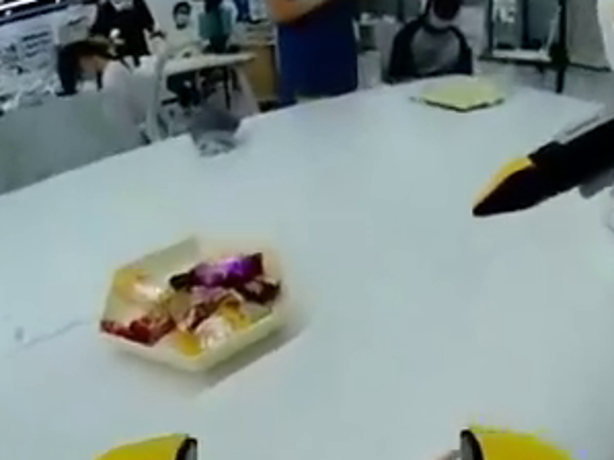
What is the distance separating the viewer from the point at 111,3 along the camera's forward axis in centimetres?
322.3

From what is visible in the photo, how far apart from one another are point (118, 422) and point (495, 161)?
795 millimetres

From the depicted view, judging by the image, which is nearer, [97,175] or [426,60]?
[97,175]

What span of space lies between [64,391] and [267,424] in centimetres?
20.1

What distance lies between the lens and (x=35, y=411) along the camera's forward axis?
0.322 metres

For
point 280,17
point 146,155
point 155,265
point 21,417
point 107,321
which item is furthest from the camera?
point 280,17

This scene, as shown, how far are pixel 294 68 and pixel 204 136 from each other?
730mm

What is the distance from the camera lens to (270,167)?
32.85 inches

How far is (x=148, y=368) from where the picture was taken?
14.96 inches

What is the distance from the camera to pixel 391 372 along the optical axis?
14.31 inches

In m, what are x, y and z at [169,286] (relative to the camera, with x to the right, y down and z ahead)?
(-0.158, 0.064, 0.479)

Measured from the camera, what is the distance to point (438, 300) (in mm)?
448

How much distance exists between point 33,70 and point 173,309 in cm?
568.9

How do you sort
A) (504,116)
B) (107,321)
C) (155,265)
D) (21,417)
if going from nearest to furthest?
(21,417) < (107,321) < (155,265) < (504,116)

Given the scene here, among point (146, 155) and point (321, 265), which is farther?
point (146, 155)

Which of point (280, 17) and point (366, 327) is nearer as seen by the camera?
point (366, 327)

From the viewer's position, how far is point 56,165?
1.000m

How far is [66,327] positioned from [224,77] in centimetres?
363.3

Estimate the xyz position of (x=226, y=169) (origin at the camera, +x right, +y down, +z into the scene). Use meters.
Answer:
(-0.157, -0.118, 0.838)

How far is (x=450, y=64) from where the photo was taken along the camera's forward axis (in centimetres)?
216.0

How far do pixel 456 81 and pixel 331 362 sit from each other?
1.566 meters

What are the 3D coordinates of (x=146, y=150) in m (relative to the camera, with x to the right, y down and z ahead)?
(-0.394, -0.194, 1.011)

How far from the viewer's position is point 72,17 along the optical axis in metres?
4.567
